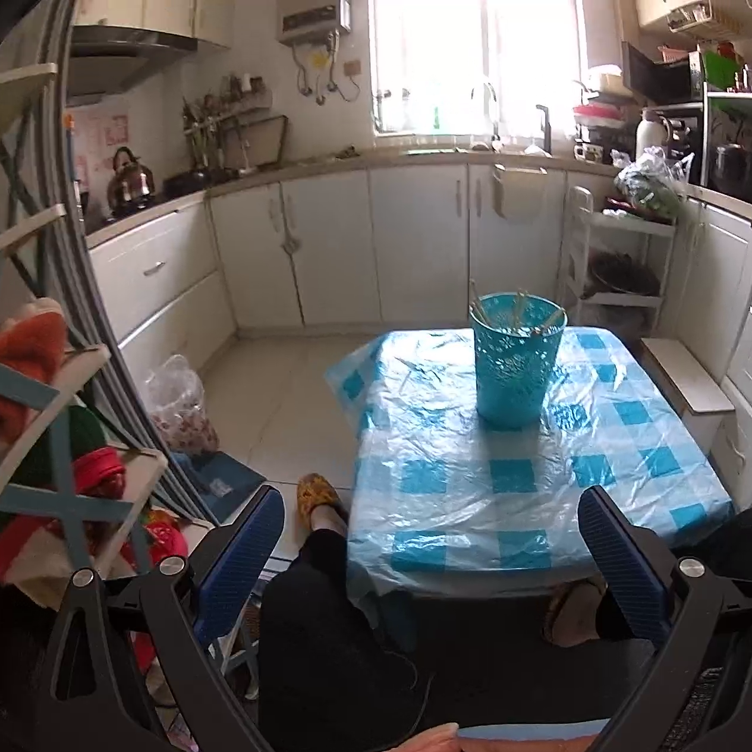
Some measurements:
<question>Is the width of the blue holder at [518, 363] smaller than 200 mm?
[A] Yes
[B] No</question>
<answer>[A] Yes</answer>
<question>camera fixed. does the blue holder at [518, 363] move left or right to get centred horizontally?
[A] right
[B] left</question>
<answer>[B] left</answer>
